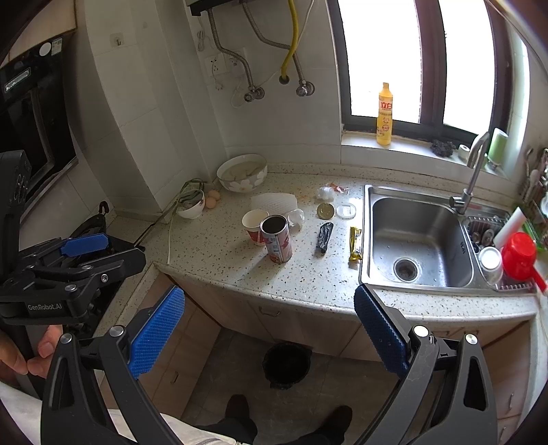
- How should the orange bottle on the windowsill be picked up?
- Upright, gripping around its body
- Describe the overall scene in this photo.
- This is a kitchen with a speckled L-shaped countertop, a metal sink and a bright window. Cups, a white bowl and various small items sit on the counter, and an orange bottle stands on the windowsill. Black gripper parts with blue pads are in the foreground, and a person's hand and feet are partly visible.
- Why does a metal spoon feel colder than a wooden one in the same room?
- Metal conducts heat away from your hand faster than wood does.
- Checking: how far is the black trash bin at (287, 365) from pixel (156, 367) (millimetres)? Answer in JSON.
- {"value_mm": 619}
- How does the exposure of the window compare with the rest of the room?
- The window is much brighter, nearly washed out
